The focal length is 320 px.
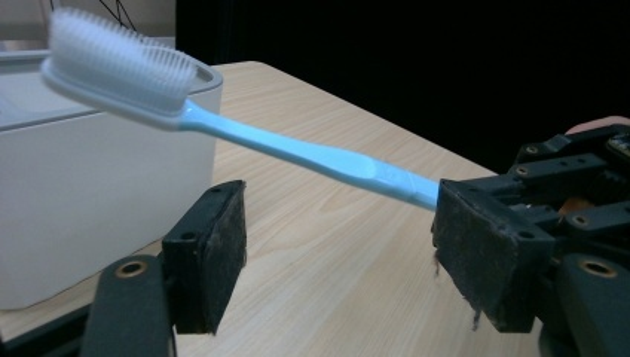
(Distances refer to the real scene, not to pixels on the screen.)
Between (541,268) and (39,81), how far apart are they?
0.25 metres

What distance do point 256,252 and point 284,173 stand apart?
11.0 cm

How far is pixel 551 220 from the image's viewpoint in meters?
0.12

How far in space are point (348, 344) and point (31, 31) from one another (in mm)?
1546

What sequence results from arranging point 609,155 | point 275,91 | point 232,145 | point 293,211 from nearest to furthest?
point 609,155 → point 293,211 → point 232,145 → point 275,91

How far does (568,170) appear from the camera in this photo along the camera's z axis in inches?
5.97

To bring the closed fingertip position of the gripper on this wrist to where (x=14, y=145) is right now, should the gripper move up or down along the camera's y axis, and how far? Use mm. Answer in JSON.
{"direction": "up", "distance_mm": 21}

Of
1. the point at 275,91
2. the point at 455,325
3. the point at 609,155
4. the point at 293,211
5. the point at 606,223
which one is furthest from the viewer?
the point at 275,91

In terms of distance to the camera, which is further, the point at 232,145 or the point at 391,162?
the point at 391,162

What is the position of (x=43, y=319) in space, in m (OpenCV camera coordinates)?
(-0.147, 0.076, 0.173)

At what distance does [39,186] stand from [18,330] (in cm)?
8.5

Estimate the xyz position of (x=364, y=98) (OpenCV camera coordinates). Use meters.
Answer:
(0.138, -0.221, 0.896)

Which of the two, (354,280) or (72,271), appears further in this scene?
(354,280)

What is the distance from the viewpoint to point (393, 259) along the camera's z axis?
0.893 ft

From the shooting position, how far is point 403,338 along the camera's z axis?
215 mm

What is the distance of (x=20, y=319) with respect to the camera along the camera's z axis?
0.560ft

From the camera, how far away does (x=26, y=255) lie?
156 mm

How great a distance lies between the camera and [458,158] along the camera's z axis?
464 millimetres

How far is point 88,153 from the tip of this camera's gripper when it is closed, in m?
0.12

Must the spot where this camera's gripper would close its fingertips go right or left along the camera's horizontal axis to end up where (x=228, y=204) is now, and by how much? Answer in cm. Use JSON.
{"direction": "left", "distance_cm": 3.2}

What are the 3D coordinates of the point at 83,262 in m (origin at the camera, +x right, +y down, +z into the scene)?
(-0.134, 0.049, 0.186)

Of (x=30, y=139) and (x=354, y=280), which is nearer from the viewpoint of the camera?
(x=30, y=139)

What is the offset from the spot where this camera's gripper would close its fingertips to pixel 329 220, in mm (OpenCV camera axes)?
(3, 31, 179)

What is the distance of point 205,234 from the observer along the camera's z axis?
0.07m

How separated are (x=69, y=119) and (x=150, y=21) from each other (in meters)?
1.60

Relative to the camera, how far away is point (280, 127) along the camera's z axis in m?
0.41

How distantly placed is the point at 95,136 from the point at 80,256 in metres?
0.08
